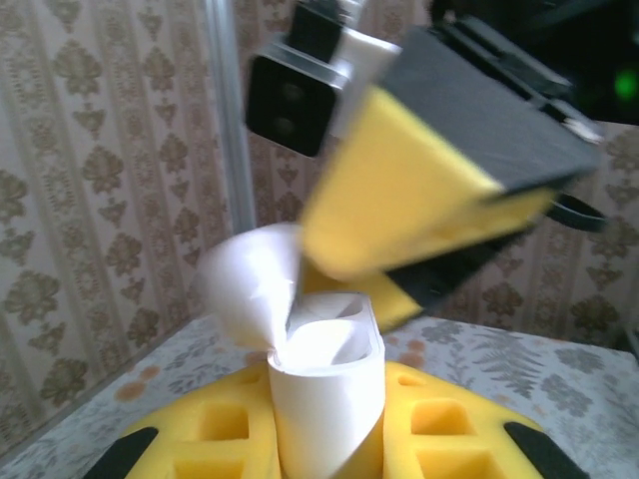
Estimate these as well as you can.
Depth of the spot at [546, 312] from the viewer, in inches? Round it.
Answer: Estimated at 26 inches.
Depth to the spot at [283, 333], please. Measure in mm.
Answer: Roughly 70 millimetres.
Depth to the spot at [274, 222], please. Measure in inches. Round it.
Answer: Around 33 inches.
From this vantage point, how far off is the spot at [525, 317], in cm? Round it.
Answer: Looks like 69 centimetres.
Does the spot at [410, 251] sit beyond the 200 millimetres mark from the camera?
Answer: no
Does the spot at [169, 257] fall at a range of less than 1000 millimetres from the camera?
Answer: yes
